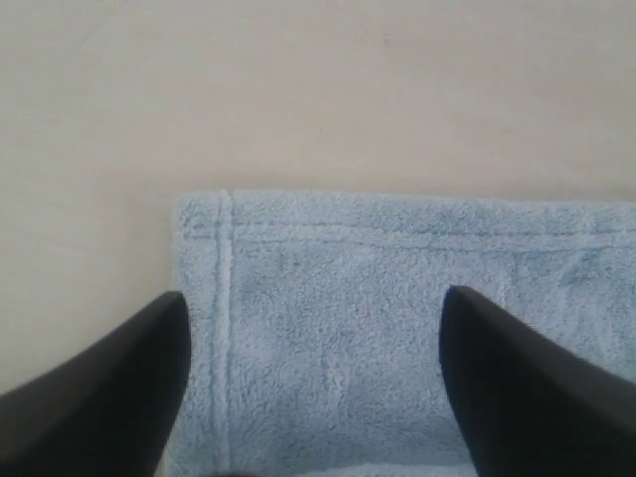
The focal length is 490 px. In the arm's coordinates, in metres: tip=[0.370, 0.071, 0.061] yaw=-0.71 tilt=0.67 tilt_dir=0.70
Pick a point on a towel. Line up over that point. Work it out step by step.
Towel: pixel (348, 318)
Spot straight below the gripper: (294, 355)
Gap right in the image ≈ 0.021 m
Gap up in the image ≈ 0.014 m
Image right, in the arm's axes = (cos(yaw), sin(yaw)) = (cos(-0.71), sin(-0.71)) = (0.758, -0.652)
Image up, in the arm's axes = (-sin(yaw), cos(yaw)) = (0.652, 0.758)
Move = gap right × image right + gap up × image up = 0.021 × (0.758, -0.652) + 0.014 × (0.652, 0.758) = (0.025, -0.003) m
Target = tip + move = (0.370, 0.071) + (0.025, -0.003) = (0.395, 0.068) m
Distance to move = √(0.025² + (-0.003)²) = 0.025 m
Lined up before moving (within 0.02 m)? 0.025 ≥ 0.02, so no
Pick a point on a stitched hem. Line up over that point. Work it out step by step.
Stitched hem: pixel (224, 299)
Spot straight below the gripper: (294, 355)
Gap right in the image ≈ -0.029 m
Gap up in the image ≈ 0.021 m
Image right, in the arm's axes = (cos(yaw), sin(yaw)) = (cos(-0.71), sin(-0.71)) = (0.758, -0.652)
Image up, in the arm's axes = (-sin(yaw), cos(yaw)) = (0.652, 0.758)
Move = gap right × image right + gap up × image up = -0.029 × (0.758, -0.652) + 0.021 × (0.652, 0.758) = (-0.008, 0.035) m
Target = tip + move = (0.370, 0.071) + (-0.008, 0.035) = (0.362, 0.106) m
Distance to move = √((-0.008)² + 0.035²) = 0.036 m
Lined up before moving (within 0.02 m)? 0.036 ≥ 0.02, so no
